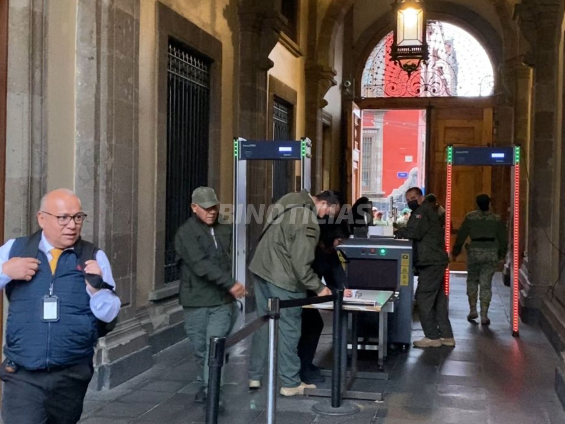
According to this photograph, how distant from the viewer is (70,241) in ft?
10.1

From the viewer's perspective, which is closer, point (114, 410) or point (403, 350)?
point (114, 410)

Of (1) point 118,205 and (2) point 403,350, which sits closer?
(1) point 118,205

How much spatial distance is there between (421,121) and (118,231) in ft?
40.3

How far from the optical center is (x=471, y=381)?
6158 millimetres

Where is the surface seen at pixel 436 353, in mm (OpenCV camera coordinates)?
(1589, 1464, 7252)

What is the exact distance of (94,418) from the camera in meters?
5.05

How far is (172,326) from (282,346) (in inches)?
82.1

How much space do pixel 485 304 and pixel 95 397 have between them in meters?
5.21

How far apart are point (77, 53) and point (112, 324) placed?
315cm

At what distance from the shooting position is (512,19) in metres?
12.4

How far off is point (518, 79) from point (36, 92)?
30.6ft

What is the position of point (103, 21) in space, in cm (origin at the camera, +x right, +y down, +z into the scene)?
(-144, -153, 576)

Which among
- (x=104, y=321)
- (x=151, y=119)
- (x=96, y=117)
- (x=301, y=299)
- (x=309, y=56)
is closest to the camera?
(x=104, y=321)

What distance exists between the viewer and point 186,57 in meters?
8.15

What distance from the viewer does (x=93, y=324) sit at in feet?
10.2

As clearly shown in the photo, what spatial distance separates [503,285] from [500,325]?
181 inches

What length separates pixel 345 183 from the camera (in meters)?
15.8

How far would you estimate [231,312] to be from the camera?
527cm

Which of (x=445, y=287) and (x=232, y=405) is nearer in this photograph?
(x=232, y=405)

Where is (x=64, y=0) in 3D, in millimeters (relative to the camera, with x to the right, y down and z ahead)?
(-1683, -1631, 5540)

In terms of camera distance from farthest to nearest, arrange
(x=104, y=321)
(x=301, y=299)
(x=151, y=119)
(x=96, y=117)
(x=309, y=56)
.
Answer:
1. (x=309, y=56)
2. (x=151, y=119)
3. (x=96, y=117)
4. (x=301, y=299)
5. (x=104, y=321)

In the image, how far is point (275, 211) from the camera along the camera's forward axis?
565cm
